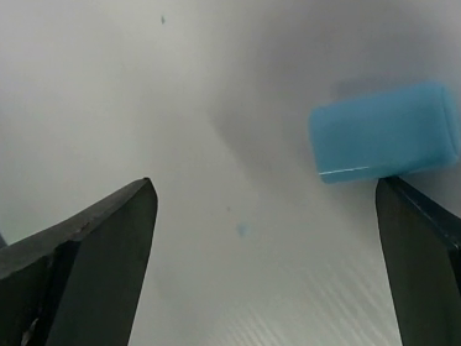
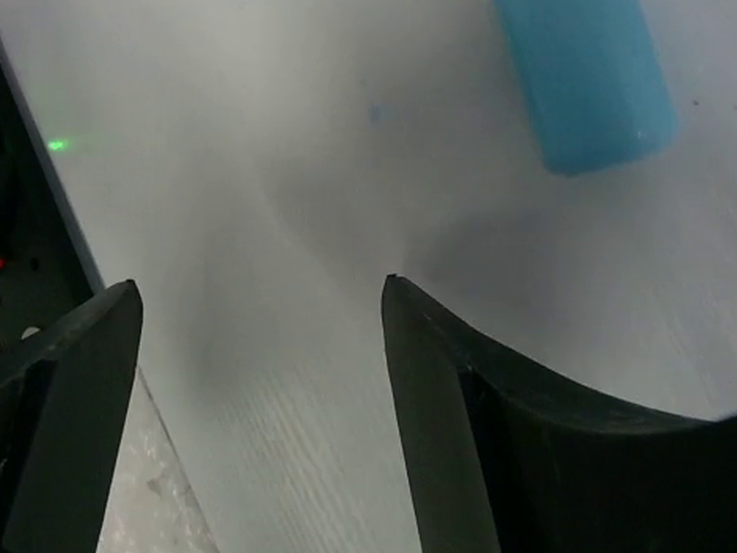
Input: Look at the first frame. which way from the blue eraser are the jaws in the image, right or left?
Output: Left.
